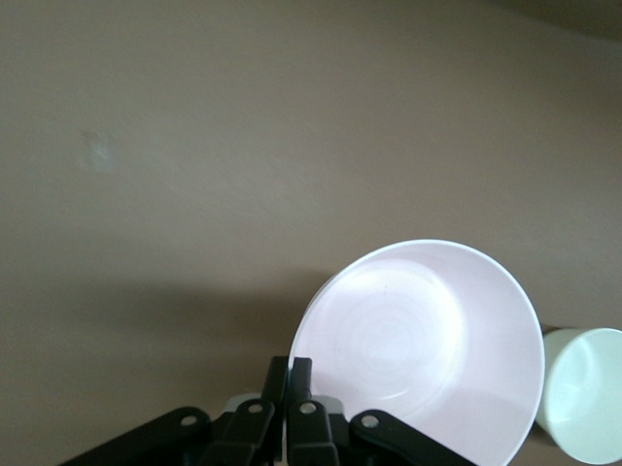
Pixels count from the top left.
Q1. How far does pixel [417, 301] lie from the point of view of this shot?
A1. Approximately 198 millimetres.

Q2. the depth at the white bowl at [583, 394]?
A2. Approximately 353 millimetres.

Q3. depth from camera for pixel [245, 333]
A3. Approximately 302 millimetres.

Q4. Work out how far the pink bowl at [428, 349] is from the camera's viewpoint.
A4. Approximately 201 millimetres.

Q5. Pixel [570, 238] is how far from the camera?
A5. Approximately 368 millimetres.

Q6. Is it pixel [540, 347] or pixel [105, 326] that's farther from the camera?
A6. Pixel [105, 326].

